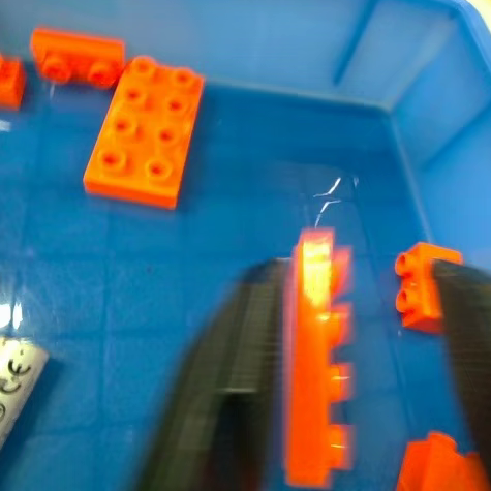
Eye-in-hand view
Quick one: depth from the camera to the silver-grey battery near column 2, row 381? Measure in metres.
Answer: 0.111 m.
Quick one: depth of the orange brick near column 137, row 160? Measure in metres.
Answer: 0.159 m.
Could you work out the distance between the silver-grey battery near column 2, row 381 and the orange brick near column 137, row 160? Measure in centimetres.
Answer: 8.8 cm.
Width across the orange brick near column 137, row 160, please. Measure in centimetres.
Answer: 3.4 cm.
